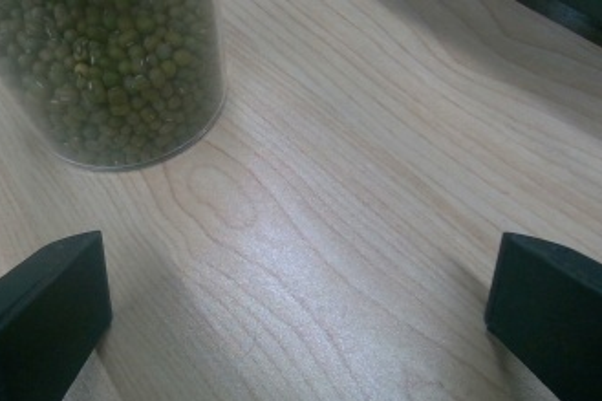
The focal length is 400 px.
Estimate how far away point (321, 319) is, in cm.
7.8
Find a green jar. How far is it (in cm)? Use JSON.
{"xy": [108, 63], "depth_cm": 7.4}
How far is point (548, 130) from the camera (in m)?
0.099
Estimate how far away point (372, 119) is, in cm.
10.1
